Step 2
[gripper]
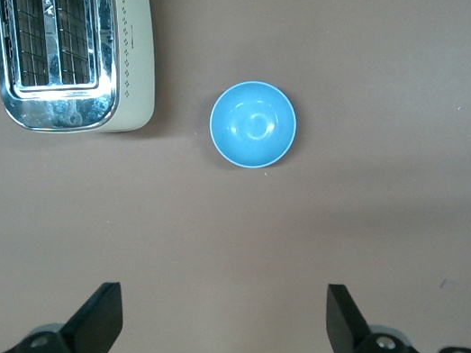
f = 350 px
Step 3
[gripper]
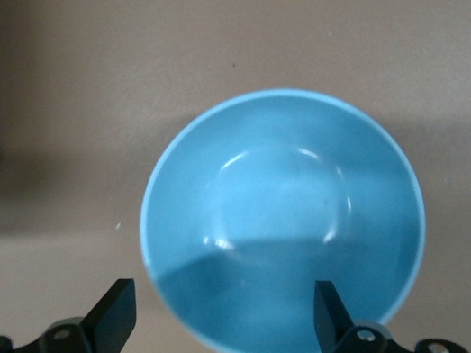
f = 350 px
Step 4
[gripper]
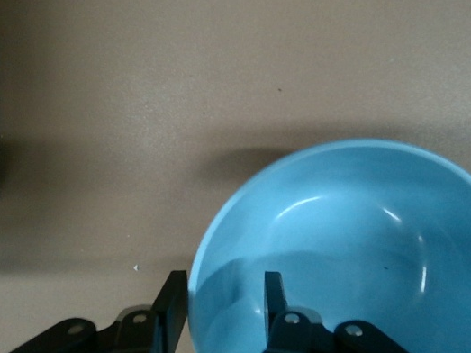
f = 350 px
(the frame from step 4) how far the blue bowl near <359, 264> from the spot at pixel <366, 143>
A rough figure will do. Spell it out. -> eight centimetres
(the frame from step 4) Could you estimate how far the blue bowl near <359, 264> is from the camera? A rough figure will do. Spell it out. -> eighteen centimetres
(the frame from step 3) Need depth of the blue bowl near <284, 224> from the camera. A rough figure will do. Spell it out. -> twenty-one centimetres
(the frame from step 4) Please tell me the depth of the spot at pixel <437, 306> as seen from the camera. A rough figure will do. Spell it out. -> sixteen centimetres
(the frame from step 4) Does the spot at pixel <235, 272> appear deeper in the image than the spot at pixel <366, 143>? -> yes
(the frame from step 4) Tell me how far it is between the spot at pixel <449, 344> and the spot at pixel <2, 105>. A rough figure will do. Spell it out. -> twenty-four centimetres
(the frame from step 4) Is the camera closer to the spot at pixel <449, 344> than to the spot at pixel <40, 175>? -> yes
